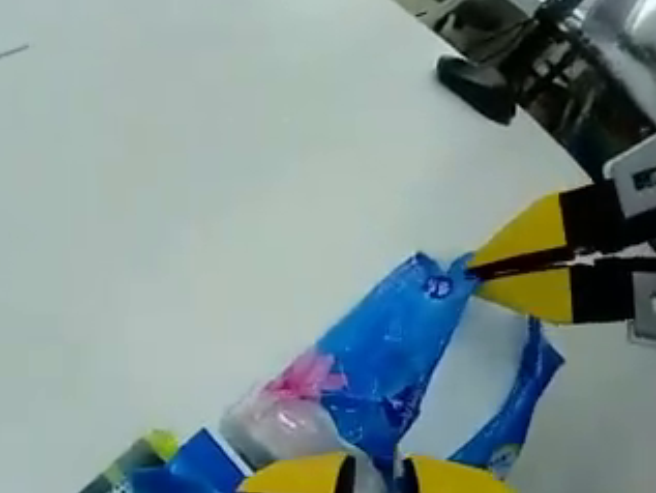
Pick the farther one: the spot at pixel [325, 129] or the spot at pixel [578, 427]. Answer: the spot at pixel [325, 129]
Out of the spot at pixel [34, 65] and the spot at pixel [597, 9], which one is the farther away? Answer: the spot at pixel [597, 9]
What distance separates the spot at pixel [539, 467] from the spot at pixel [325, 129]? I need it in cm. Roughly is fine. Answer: approx. 25 cm
